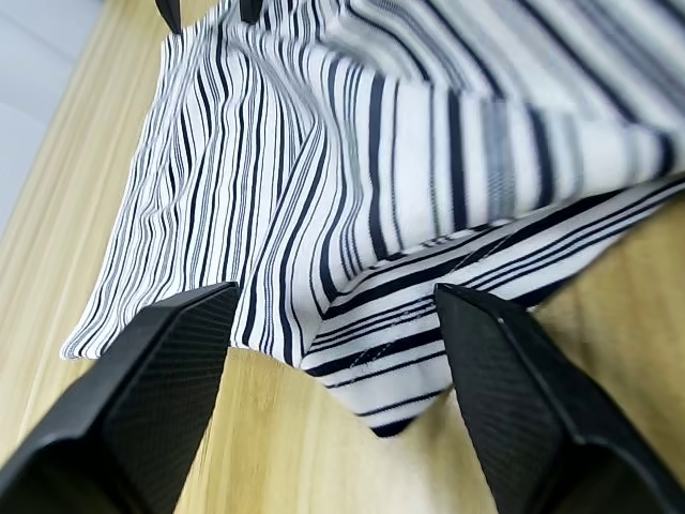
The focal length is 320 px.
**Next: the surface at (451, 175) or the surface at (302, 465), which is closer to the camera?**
The surface at (451, 175) is nearer the lens.

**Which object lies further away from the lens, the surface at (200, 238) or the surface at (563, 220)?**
Looks like the surface at (200, 238).

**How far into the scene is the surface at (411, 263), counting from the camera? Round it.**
I'd estimate 11 centimetres.

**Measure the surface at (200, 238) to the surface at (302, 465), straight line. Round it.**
That's roughly 13 centimetres.

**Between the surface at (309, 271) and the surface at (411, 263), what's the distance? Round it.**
About 4 centimetres.

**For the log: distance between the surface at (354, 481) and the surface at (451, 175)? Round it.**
It's about 10 centimetres.

